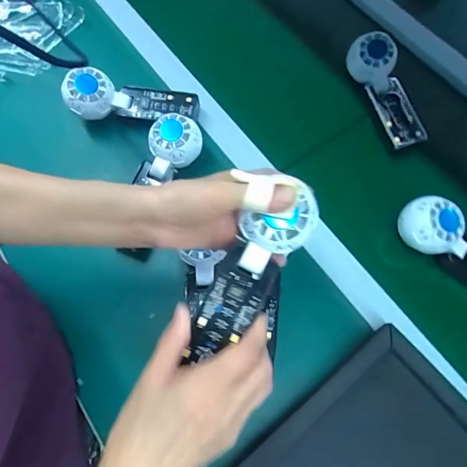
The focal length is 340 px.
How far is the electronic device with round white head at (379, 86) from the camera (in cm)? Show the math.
Endpoints: (364, 34), (403, 148)
Actual span ≈ 15.8 cm
Apparent span = √((403 - 364)² + (148 - 34)²) = 120 px
Depth = focal length · actual span / apparent span = 340 · 15.8 / 120 = 44.8 cm
